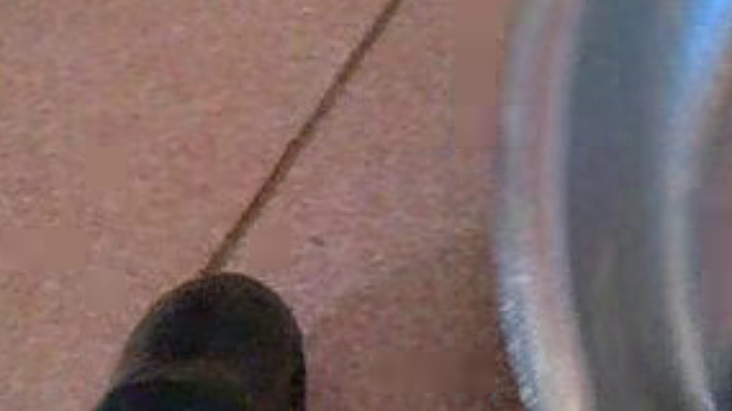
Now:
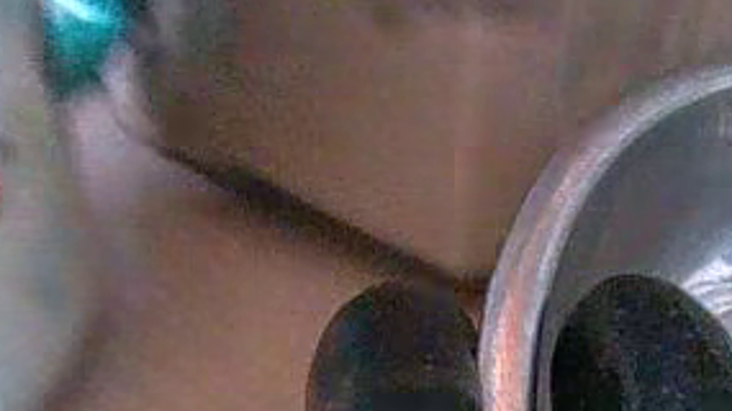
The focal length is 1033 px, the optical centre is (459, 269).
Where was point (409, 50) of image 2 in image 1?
out of view
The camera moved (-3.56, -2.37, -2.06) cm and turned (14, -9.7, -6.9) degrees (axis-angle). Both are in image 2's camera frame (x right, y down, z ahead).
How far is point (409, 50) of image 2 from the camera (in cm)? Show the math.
Same point in image 1: out of view, so can't triangulate
Depth ≈ 15.6 cm
